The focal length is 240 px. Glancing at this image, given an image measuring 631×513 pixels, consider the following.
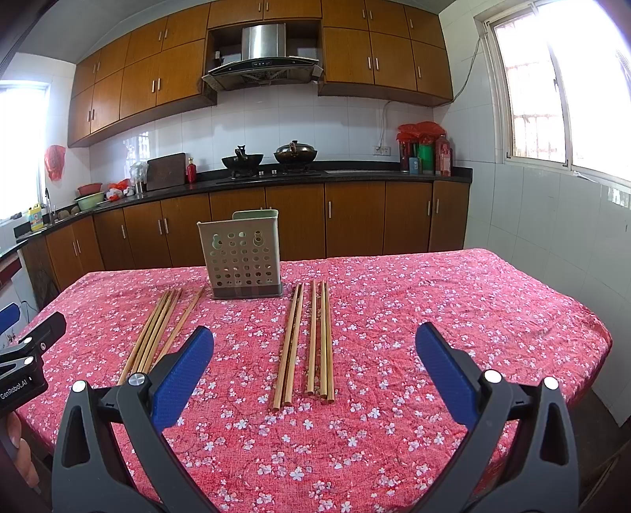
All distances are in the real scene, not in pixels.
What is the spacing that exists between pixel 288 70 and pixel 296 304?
1.808 meters

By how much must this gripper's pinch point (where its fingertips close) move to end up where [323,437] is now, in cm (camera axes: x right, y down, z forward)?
(0.7, 13.2, 5.2)

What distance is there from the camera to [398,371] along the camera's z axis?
0.251m

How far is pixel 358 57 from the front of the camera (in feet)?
4.540

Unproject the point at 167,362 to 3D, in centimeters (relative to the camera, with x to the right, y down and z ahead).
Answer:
(-5.6, 4.0, 7.4)

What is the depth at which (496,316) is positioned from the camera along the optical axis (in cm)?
31.9

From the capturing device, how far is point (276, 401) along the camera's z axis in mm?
218

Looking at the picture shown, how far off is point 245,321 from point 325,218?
4.330 ft

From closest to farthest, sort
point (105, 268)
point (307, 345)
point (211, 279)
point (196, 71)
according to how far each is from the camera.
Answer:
1. point (307, 345)
2. point (211, 279)
3. point (196, 71)
4. point (105, 268)

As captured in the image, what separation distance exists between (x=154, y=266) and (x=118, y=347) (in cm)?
163.7

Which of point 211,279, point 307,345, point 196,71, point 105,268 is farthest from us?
point 105,268

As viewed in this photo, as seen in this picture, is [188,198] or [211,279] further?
[188,198]

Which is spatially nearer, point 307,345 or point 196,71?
point 307,345

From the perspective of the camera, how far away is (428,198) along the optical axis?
162.3cm

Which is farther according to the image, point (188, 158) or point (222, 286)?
point (188, 158)

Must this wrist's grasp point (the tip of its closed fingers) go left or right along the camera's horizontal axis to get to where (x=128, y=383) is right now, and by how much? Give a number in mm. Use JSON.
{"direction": "left", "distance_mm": 64}

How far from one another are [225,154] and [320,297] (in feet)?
6.346

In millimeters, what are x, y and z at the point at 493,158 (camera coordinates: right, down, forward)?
(1280, -701, 1296)

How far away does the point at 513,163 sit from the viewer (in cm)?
114.4

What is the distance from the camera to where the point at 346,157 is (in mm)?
2022

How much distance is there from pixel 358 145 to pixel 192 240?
1.589 meters

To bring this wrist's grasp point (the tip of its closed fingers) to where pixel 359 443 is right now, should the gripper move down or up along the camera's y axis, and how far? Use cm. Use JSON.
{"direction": "down", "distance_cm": 13.5}

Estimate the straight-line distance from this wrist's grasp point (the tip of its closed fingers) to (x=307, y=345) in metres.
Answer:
0.196

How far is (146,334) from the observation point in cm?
30.1

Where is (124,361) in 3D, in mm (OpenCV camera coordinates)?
(-270, 149, 243)

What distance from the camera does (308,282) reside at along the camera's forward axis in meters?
0.474

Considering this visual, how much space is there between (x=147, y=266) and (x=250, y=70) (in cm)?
168.0
